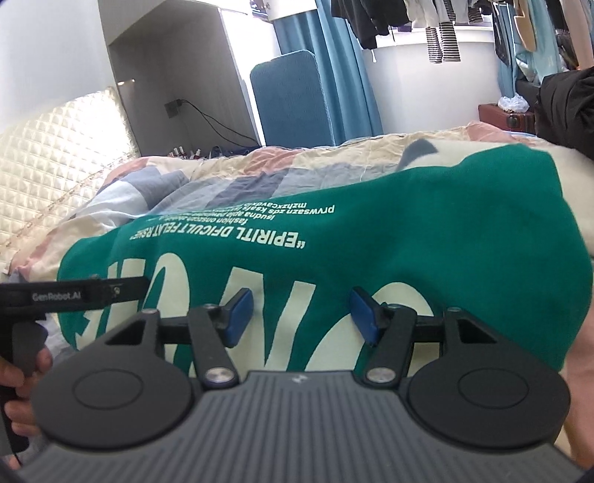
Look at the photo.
Which is nearer to the camera, would you say: the spot at pixel 144,83 or the spot at pixel 125,364? Answer in a sentence. Looking at the spot at pixel 144,83 and the spot at pixel 125,364, the camera sits closer to the spot at pixel 125,364.
How far away from the viewer does the spot at pixel 151,353 sit, in metres? Answer in a sentence. From the lens, the spot at pixel 151,353 is about 0.061 meters away.
From this vantage point, how far off is the spot at pixel 283,407, in metres? Answer in a sentence. The estimated depth of the spot at pixel 283,407 from the camera is 0.047 meters.
